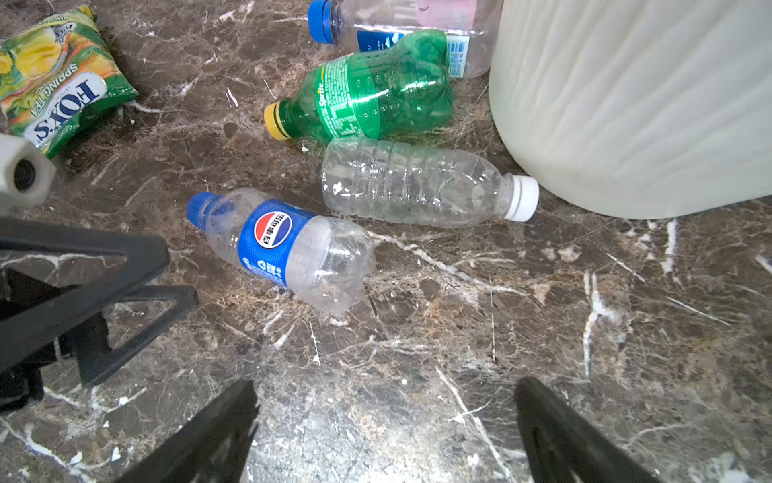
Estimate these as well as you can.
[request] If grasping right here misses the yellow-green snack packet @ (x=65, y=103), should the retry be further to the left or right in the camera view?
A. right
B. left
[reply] B. left
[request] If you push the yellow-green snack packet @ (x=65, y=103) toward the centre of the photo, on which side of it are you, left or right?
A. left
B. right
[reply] A. left
